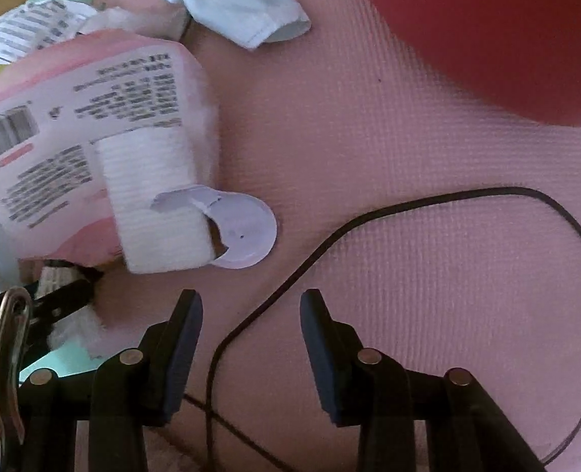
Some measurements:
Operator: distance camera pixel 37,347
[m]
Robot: Approximately 0.123 metres
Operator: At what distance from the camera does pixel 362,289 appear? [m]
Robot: Approximately 0.155 metres
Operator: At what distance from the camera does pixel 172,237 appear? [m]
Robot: Approximately 0.152 metres
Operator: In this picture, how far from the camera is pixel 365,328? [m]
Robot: Approximately 0.156 metres
